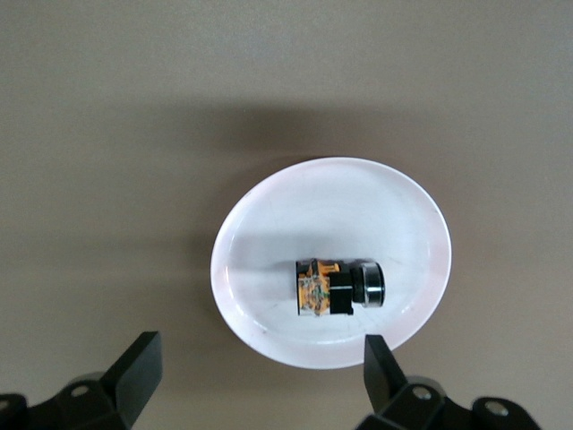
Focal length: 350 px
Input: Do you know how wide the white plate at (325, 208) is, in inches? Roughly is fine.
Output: 7 inches
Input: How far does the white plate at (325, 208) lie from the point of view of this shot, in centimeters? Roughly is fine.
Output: 26 centimeters
